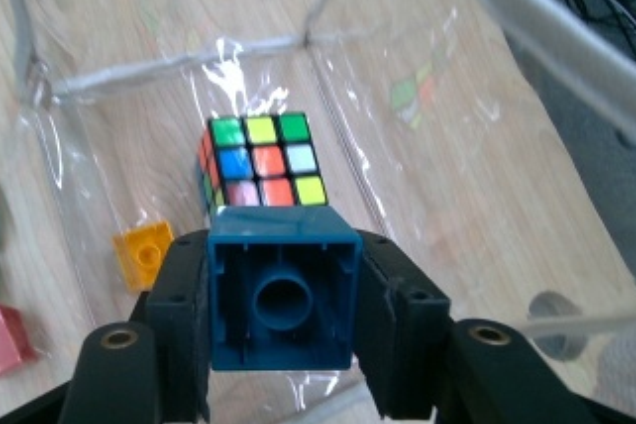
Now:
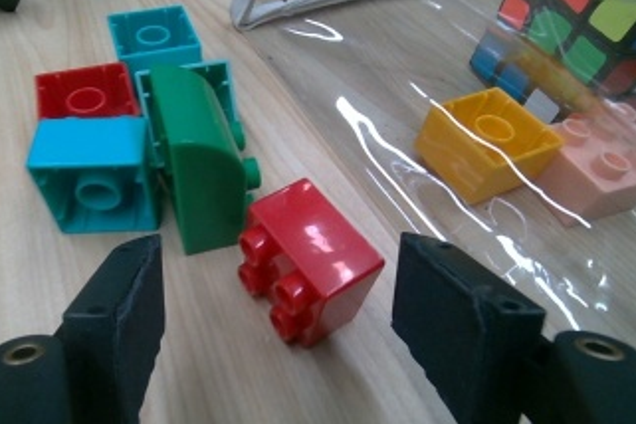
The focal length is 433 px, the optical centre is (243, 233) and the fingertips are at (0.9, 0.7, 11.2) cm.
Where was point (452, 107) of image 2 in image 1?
[128, 239]
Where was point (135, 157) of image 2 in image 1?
out of view
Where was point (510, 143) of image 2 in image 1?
[152, 269]
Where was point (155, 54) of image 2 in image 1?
out of view
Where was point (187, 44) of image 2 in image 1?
out of view
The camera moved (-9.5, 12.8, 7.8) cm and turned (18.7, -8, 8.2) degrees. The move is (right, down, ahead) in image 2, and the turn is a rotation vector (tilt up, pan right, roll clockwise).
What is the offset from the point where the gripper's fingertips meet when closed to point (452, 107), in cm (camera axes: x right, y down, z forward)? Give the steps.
In image 1: (128, 239)
Lens distortion: small
With the camera's turn undone = (128, 239) rotated by (-18.7, 8, -8.2) degrees = (198, 397)
Disparity in y = 397 - 107 = 290 px
Pixels from centre = 397 - 233 = 164 px
Depth = (focal length · move down - pixels from centre · move ahead) / disparity = (433 · 12.8 - 164 · 7.8) / 290 = (5542.4 - 1279.2) / 290 = 4263.2 / 290 = 14.7 cm
Right of the camera = (x - centre x) · depth / focal length = (452 - 243) · 14.7 / 433 = 7.1 cm
Down from the camera = (y - centre y) · depth / focal length = (107 - 233) · 14.7 / 433 = -4.3 cm
From the fingertips = (right, down, depth) - fingertips = (7.1, -4.3, 14.7) - (0.9, 0.7, 11.2) = (6.2, -5.0, 3.5) cm
Would closing now pinch that exact spot? no
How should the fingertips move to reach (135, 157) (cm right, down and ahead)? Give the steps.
In image 1: out of view, so can't triangulate
Estimated depth ≈ 11.7 cm
Right of the camera = (x - centre x) · depth / focal length = (135 - 243) · 11.7 / 433 = -2.9 cm
Down from the camera = (y - centre y) · depth / focal length = (157 - 233) · 11.7 / 433 = -2.1 cm
From the fingertips = (right, down, depth) - fingertips = (-2.9, -2.1, 11.7) - (0.9, 0.7, 11.2) = (-3.8, -2.8, 0.5) cm
Would closing now pinch that exact spot? no
